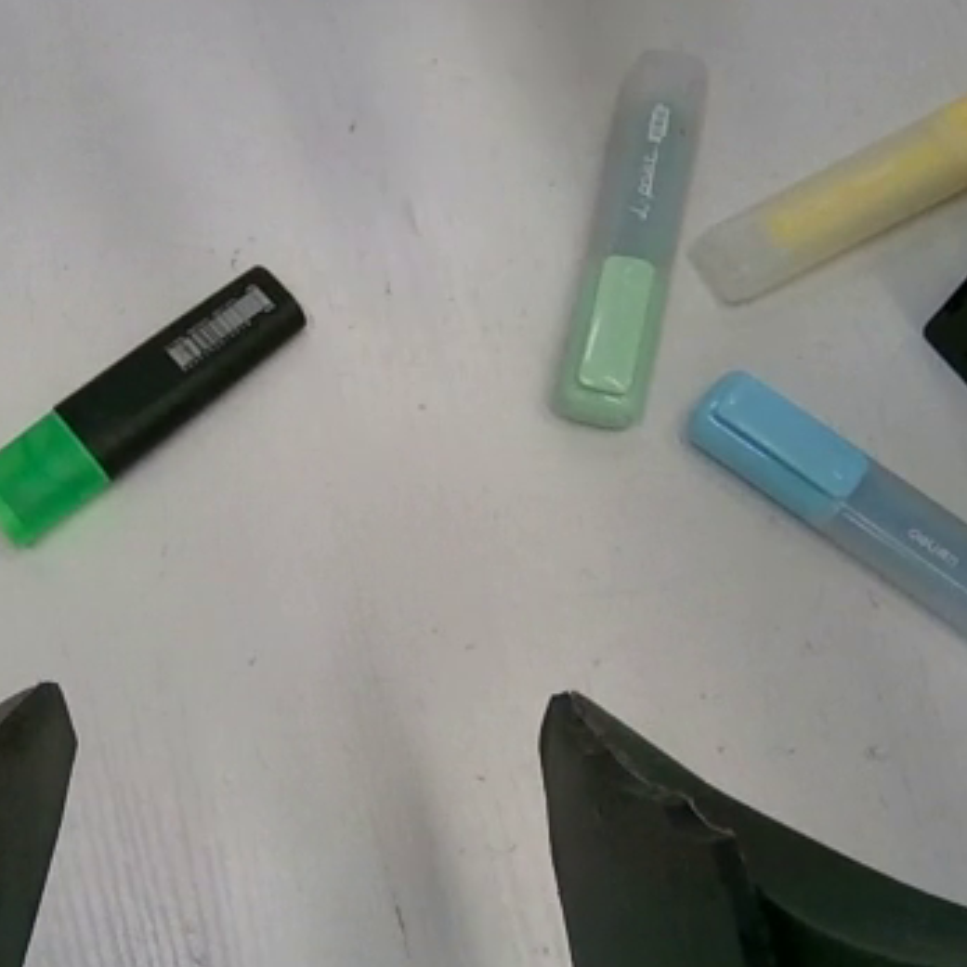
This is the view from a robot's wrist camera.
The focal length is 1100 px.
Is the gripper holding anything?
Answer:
No, the gripper's fingers are open with nothing between them.
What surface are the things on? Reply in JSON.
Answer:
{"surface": "pale, whitish flat surface with small marks"}
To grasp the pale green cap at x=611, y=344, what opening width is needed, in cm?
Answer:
2.2
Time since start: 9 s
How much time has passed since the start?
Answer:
9 seconds have passed since the start.
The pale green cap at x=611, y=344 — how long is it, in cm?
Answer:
4.8
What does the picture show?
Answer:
Several highlighters in different colours lie scattered on a pale surface, with dark gripper fingers at the bottom of the view.
